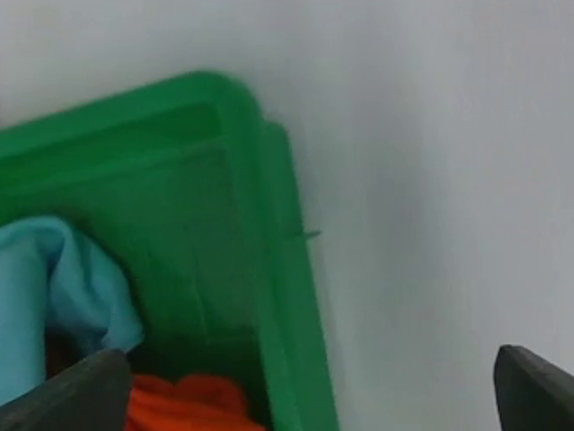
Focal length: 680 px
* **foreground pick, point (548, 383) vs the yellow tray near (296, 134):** No yellow tray visible
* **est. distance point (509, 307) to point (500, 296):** 0.5cm
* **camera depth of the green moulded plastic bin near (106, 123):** 27.3cm
